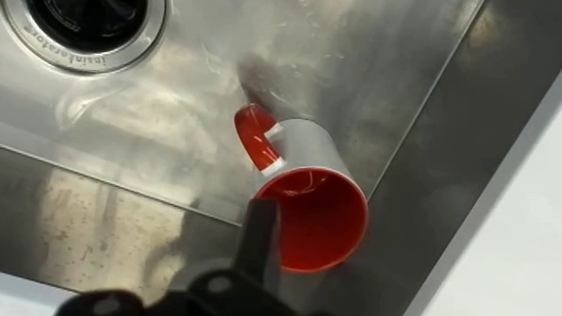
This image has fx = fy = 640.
Guess how far the surface at (x=367, y=112) is from the lens. Report lengths in centimeters. -> 54.1
What's the distance between the surface at (x=444, y=209) and the surface at (x=354, y=37) in centimeters? -> 15.8
What's the distance to the surface at (x=50, y=299) from the camera position in centimeters? -> 40.4
What's the z-distance of the surface at (x=309, y=167) from the camera in centimeters? -> 43.7
quick check: the surface at (x=481, y=196) or the surface at (x=269, y=261) closer to cam? -> surface at (x=269, y=261)
In this image, is the surface at (x=354, y=37) over 40 cm away from the camera? Return a boolean. -> True
At what distance from the camera does the surface at (x=444, y=209) appear in centimeters? -> 45.0
